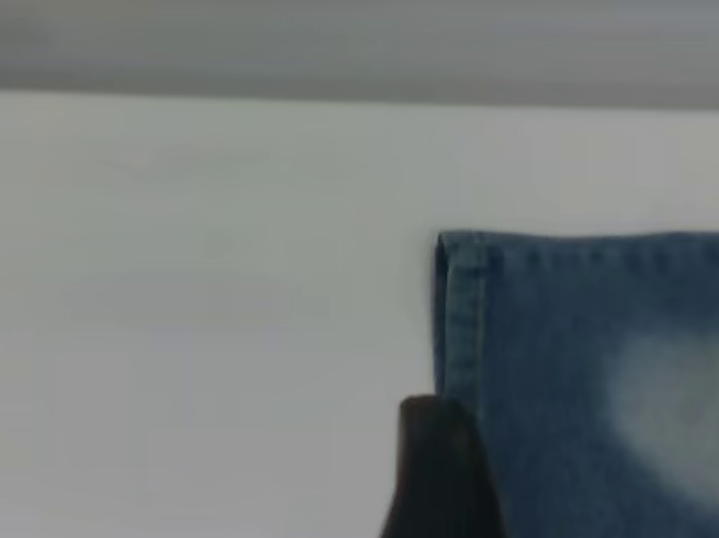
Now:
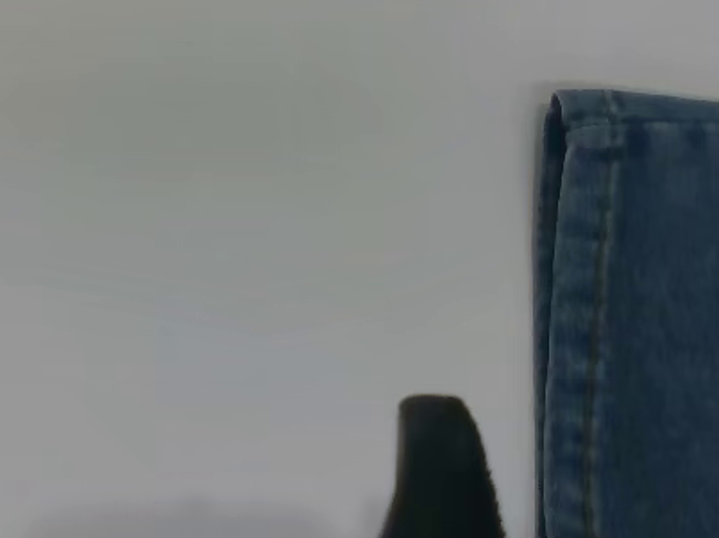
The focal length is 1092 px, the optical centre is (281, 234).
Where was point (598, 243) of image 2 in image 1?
[473, 329]
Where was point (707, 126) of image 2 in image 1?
[541, 251]
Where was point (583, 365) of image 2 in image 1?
[468, 410]
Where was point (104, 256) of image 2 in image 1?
[137, 353]
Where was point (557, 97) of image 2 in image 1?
[440, 235]
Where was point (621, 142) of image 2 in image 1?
[484, 263]
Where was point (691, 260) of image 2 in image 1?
[536, 337]
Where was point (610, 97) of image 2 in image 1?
[475, 234]
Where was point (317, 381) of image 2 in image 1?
[286, 430]
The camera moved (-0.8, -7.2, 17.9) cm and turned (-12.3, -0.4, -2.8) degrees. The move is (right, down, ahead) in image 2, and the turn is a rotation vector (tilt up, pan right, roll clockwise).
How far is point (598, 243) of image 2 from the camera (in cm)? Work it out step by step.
In image 1: (473, 329)
Lens distortion: small
Corrected for the turn = (473, 329) rotated by (12.3, 0.4, 2.8) degrees = (482, 103)
Shift in y = 103 - 243 = -140 px
Pixels from centre = 103 - 234 = -131 px
Depth = (focal length × move down - pixels from centre × move ahead) / shift = (1092 × (-7.2) - (-131) × 17.9) / (-140) = (-7862.4 - (-2344.9)) / (-140) = -5517.5 / (-140) = 39.4 cm
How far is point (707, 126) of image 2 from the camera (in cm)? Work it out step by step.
In image 1: (541, 251)
Lens distortion: small
Corrected for the turn = (541, 251) rotated by (12.3, 0.4, 2.8) degrees = (559, 27)
Shift in x = 559 - 707 = -148 px
Pixels from centre = 559 - 281 = 278 px
Depth = (focal length × move right - pixels from centre × move ahead) / shift = (1092 × (-0.8) - 278 × 17.9) / (-148) = (-873.6 - 4976.2) / (-148) = -5849.8 / (-148) = 39.5 cm
